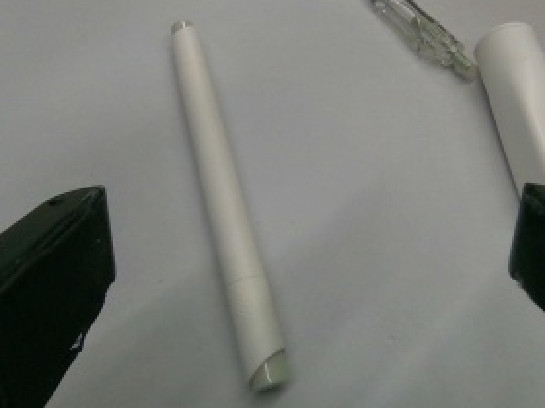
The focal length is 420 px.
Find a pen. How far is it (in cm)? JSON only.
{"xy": [224, 199], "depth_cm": 14.5}
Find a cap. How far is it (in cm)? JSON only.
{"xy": [536, 107], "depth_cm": 15.5}
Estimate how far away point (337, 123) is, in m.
0.17
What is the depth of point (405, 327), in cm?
12.9
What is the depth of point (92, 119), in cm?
16.4
